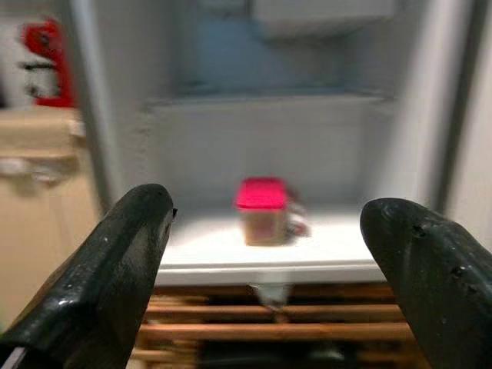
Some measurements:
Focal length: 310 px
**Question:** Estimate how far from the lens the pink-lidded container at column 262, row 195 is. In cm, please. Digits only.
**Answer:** 43

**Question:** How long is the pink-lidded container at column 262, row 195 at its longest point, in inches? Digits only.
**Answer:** 4

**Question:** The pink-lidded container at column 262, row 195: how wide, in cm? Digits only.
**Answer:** 6

